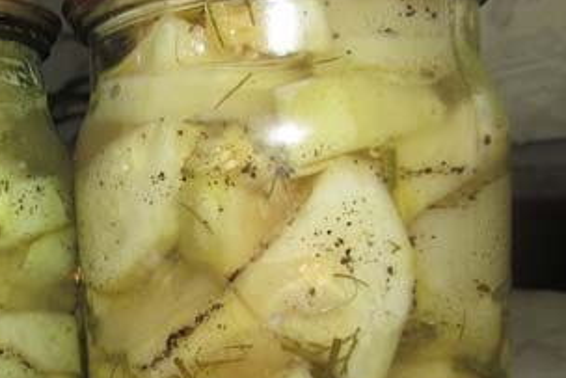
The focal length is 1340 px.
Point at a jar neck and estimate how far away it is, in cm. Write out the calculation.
Position in the image: (295, 25)
Endpoints: (90, 40), (477, 10)
Span in pixels = √((477 - 90)² + (40 - 10)²) = 388 px
True span ≈ 7.4 cm
Distance = focal length × true span / span in pixels = 1340 × 7.4 / 388 = 25.6 cm
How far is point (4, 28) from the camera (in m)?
0.28
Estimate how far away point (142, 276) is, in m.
0.27
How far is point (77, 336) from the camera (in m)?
0.30
